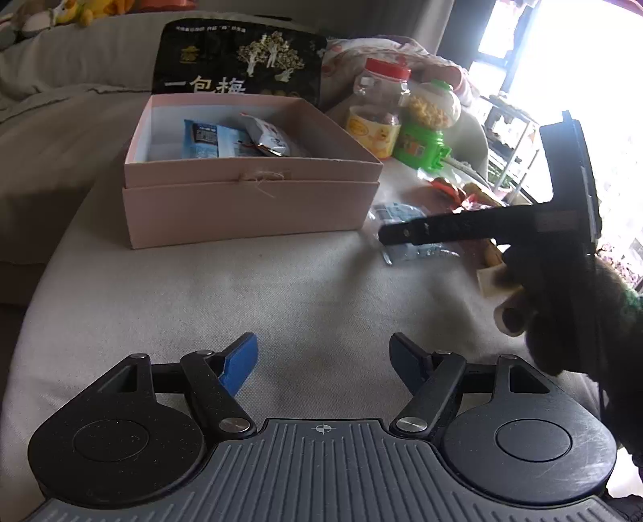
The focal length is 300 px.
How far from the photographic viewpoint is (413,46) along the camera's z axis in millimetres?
541

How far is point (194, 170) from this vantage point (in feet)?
0.563

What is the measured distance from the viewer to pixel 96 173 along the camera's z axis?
0.372 metres

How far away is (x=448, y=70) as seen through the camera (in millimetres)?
423

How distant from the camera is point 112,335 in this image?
14.1cm

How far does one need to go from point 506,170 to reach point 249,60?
7.013 ft

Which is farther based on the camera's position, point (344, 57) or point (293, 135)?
point (344, 57)

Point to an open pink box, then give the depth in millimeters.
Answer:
(249, 201), 205 millimeters

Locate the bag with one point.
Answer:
(396, 215)

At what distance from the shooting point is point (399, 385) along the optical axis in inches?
6.64

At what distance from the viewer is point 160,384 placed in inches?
3.30

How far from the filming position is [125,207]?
166 millimetres

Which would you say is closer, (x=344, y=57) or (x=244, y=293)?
(x=244, y=293)

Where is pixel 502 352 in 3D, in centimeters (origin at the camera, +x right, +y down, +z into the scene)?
(14.8, 7.1, 20.8)

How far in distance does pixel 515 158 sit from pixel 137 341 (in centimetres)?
255.3

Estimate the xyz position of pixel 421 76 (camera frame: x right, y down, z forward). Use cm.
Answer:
(18.6, -35.4, 46.2)

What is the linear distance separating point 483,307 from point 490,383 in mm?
183

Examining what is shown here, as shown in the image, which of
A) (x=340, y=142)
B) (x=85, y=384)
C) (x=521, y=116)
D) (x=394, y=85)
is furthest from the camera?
(x=521, y=116)

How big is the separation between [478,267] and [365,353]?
0.181m
